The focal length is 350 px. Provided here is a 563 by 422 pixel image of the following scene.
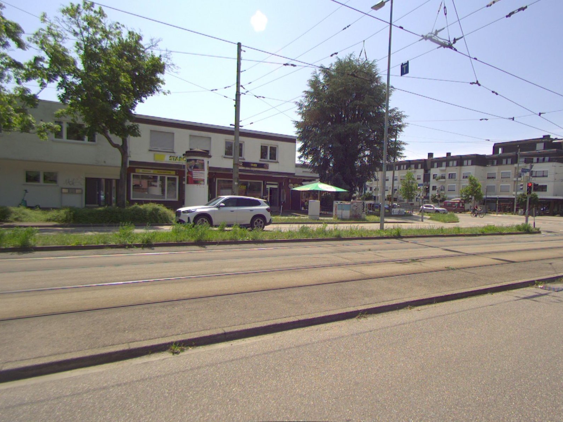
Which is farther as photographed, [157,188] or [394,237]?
[157,188]

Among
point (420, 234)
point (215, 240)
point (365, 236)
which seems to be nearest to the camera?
point (215, 240)

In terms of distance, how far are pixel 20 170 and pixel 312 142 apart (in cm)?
2681

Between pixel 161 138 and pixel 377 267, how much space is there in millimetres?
23033

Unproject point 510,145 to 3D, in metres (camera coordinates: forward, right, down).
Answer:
(74.32, 50.52, -13.91)

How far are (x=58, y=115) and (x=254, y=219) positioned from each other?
16.4 m

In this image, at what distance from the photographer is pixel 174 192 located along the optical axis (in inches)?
1154

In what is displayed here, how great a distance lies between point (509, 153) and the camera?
234ft

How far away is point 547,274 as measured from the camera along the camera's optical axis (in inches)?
304

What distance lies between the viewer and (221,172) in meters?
31.0

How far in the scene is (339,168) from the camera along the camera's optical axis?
42799mm

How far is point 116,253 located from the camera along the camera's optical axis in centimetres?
871

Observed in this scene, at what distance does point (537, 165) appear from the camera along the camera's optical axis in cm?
6713

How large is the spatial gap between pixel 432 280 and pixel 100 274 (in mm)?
6397

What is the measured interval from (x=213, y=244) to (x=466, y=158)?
80495 mm

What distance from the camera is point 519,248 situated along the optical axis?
11977 millimetres

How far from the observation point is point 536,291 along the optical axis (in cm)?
639

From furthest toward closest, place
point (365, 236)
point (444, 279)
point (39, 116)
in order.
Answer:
point (39, 116) → point (365, 236) → point (444, 279)

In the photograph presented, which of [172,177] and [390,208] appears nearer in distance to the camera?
[172,177]

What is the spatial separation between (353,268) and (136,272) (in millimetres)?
4431

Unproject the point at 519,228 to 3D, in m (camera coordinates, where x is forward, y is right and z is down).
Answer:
(19.83, 14.07, 1.02)

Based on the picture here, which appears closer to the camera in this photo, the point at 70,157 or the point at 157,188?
the point at 70,157

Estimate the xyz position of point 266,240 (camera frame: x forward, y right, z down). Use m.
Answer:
(11.73, -0.51, 0.96)
